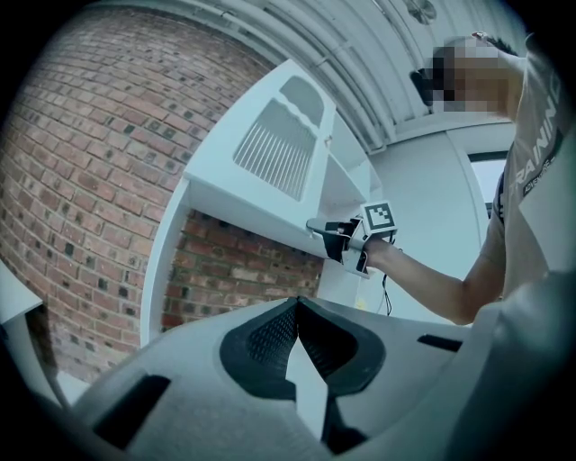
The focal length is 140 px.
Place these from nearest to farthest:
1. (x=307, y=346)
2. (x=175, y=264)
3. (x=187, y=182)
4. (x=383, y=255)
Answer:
1. (x=307, y=346)
2. (x=187, y=182)
3. (x=383, y=255)
4. (x=175, y=264)

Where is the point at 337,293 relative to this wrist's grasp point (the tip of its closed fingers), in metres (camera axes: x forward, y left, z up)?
(0.523, -0.222, -0.263)

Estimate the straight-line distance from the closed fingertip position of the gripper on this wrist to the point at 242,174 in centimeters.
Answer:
21.8

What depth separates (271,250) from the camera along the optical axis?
62.8 cm

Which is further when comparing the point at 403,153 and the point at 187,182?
the point at 403,153

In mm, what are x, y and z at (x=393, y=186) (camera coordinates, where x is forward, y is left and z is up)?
(1124, -996, 428)

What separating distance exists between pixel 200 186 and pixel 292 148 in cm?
23.6

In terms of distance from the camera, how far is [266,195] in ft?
0.85

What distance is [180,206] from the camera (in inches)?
7.85

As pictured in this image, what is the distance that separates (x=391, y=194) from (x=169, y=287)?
5.502 feet

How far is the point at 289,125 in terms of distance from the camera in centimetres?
31.3

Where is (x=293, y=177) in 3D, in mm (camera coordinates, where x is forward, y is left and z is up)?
(316, -4, 127)

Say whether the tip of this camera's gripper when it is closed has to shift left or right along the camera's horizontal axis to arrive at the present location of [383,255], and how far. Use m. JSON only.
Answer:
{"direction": "right", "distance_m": 0.183}

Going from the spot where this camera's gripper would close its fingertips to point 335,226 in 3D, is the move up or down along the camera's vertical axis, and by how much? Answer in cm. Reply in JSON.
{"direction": "up", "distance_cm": 6.2}

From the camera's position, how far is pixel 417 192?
947mm

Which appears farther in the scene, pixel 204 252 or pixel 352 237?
pixel 204 252

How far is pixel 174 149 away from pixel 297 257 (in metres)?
0.74

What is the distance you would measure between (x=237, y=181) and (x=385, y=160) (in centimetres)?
168.6

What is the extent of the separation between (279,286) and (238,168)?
0.58m

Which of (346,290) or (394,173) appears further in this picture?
(394,173)

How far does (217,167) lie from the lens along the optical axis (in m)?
0.20

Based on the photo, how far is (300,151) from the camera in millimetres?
333

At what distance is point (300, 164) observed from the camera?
0.33m

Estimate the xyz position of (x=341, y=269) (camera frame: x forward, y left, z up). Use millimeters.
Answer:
(661, -253, -201)

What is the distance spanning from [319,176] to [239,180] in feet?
0.76

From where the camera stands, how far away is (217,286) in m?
0.47

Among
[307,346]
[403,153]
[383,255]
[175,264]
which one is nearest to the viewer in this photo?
[307,346]
